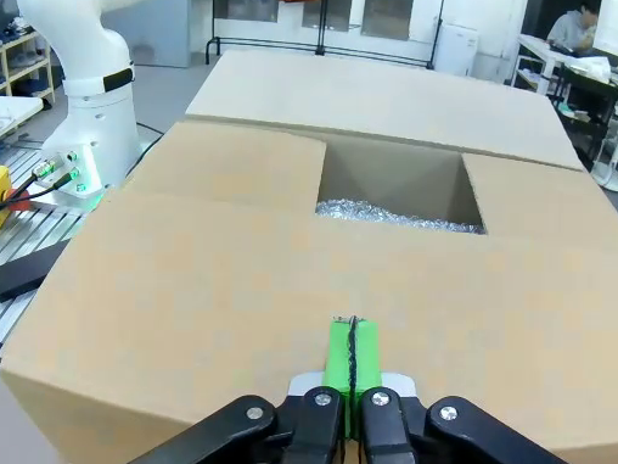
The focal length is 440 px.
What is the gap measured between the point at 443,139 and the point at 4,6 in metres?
3.32

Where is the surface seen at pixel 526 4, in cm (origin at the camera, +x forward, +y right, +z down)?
(331.5, 197.4, -209.6)

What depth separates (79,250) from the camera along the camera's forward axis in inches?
7.37

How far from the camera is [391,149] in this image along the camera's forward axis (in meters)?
0.34

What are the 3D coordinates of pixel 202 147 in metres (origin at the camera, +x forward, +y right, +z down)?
(0.306, -0.077, -0.060)

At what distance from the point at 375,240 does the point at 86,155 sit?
0.58m

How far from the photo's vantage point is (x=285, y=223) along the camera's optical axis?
0.21 meters

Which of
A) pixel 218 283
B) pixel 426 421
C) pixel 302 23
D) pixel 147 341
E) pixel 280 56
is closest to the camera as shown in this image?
pixel 426 421

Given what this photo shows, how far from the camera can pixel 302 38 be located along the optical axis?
149.37 inches

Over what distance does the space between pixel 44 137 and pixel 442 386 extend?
3116 mm

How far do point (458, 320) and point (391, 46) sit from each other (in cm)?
403.1

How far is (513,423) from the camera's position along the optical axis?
13.4 cm

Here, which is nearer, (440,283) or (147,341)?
(147,341)

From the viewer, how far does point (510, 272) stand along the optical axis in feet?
0.64

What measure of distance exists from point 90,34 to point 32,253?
12.41 inches

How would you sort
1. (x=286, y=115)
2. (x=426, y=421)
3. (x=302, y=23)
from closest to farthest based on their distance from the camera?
(x=426, y=421)
(x=286, y=115)
(x=302, y=23)

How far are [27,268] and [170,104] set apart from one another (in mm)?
2672

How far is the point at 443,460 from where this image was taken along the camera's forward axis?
0.09 m

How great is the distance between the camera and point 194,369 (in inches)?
5.87

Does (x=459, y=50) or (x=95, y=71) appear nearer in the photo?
(x=95, y=71)

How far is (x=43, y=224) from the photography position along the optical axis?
611mm

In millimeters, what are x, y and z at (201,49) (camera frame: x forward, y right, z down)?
(3757, -1012, -1680)

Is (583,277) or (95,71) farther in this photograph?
(95,71)
